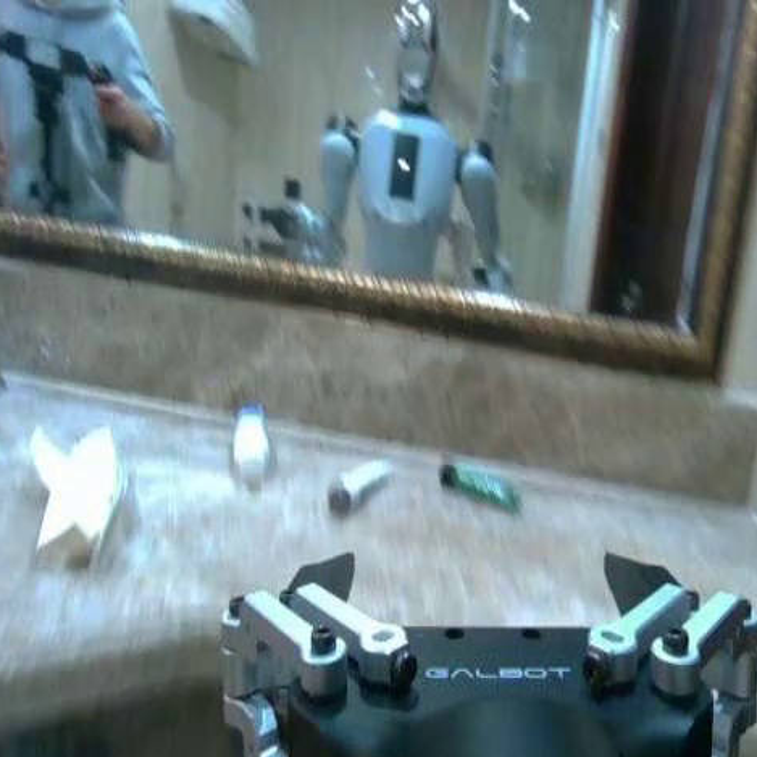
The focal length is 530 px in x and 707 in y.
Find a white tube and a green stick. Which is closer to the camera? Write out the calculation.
White tube: pixel (359, 485), depth ≈ 58.4 cm
Green stick: pixel (481, 486), depth ≈ 64.4 cm
Depths: 58.4 < 64.4
Closer: white tube
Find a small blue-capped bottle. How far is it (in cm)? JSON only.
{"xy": [250, 444], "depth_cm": 58.3}
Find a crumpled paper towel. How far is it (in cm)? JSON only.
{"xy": [81, 497], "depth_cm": 44.3}
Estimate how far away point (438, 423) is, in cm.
74.2
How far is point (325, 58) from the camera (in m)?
2.932
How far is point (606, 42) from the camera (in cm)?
209.3
